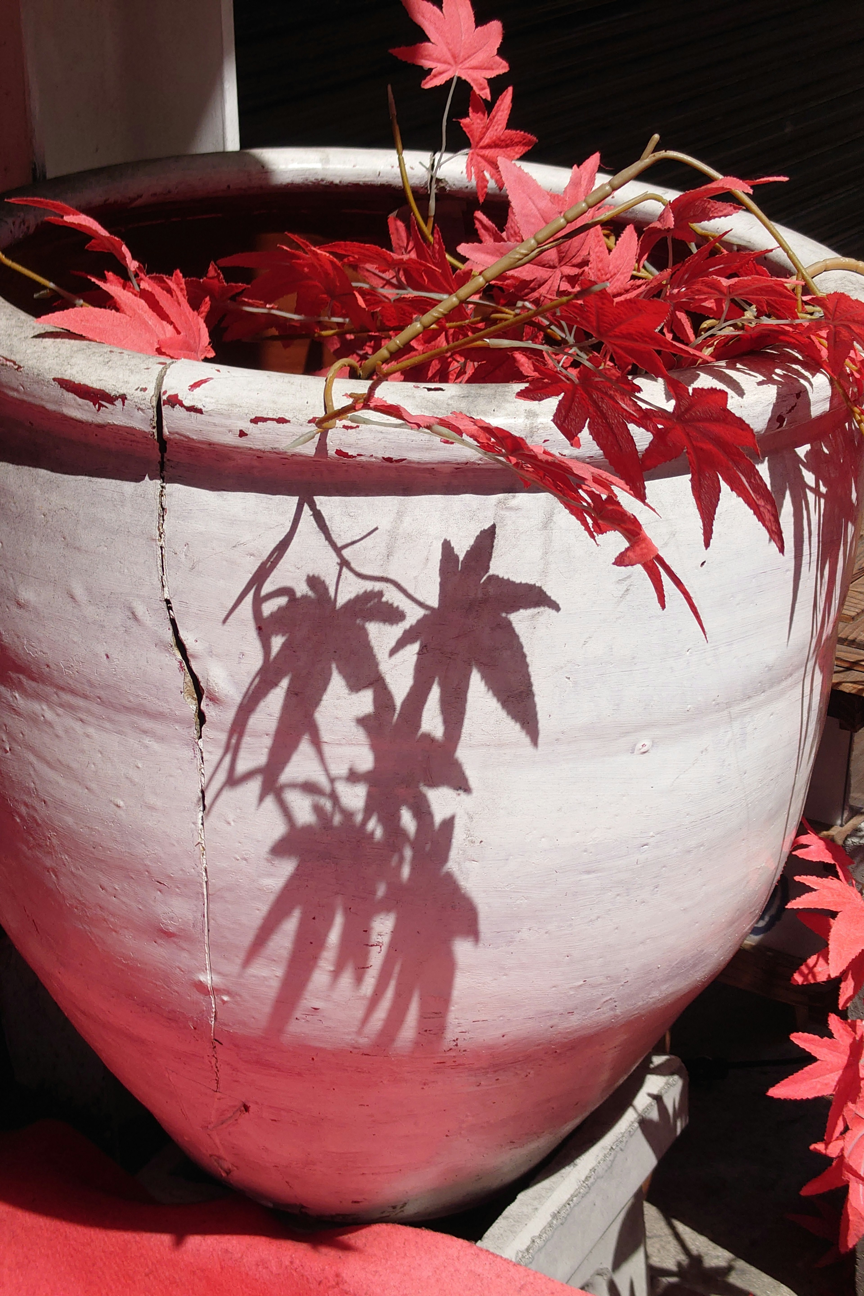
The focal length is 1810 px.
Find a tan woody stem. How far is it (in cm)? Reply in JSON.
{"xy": [549, 235], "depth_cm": 86.7}
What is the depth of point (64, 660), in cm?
97.2
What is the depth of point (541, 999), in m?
1.033
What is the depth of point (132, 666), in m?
0.952
